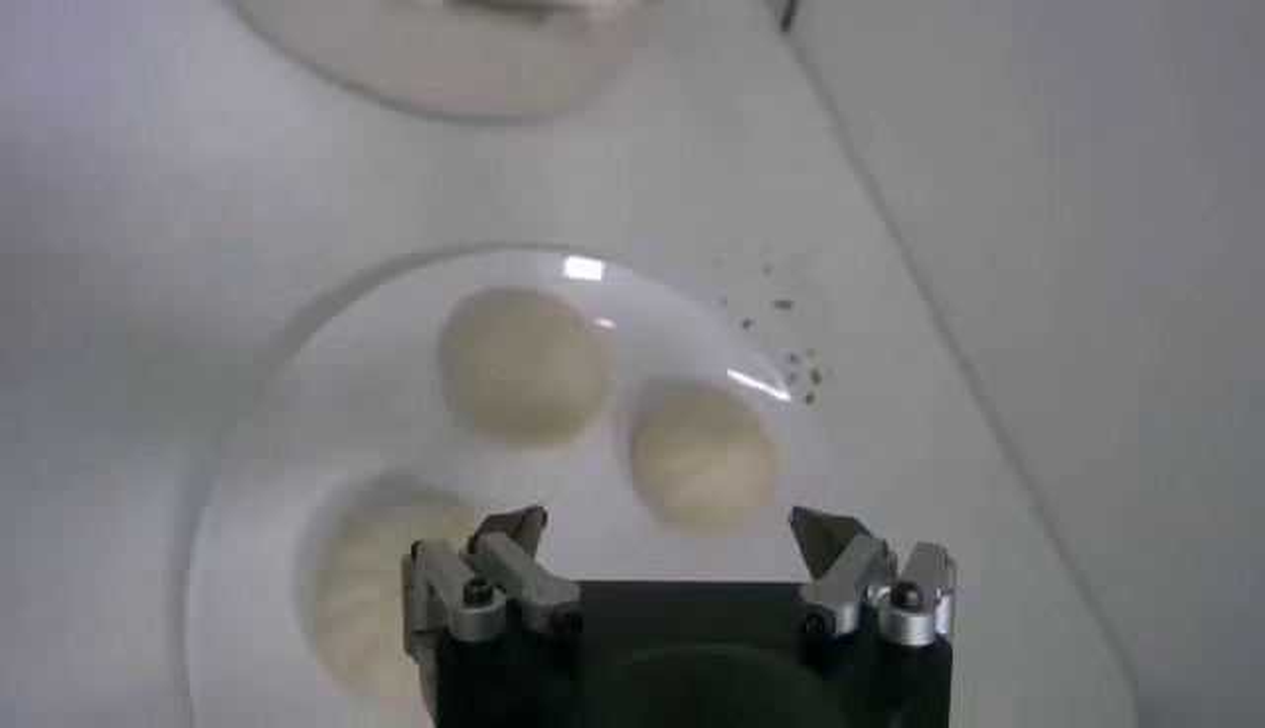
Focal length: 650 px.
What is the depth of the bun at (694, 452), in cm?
37.2
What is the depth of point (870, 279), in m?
0.51
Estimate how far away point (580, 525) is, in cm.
32.9
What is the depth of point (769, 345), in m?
0.44
